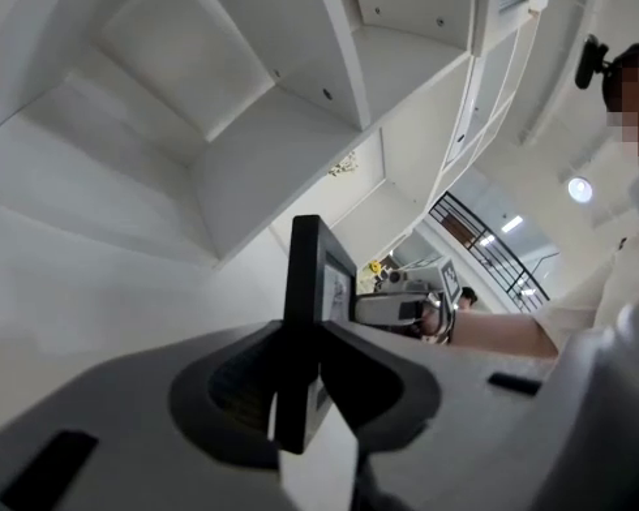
Prompt: Along the viewing direction, how far away is point (481, 258), in centimeters?
Response: Maybe 388.3 centimeters.

Prompt: Do you think point (305, 295) or point (153, 240) is closer to the camera?
Response: The nearer one is point (305, 295).

Prompt: In three-dimensional space, how far apart are point (153, 240) and point (305, 295), in centimeters?
Response: About 16.8 centimeters, straight-line.

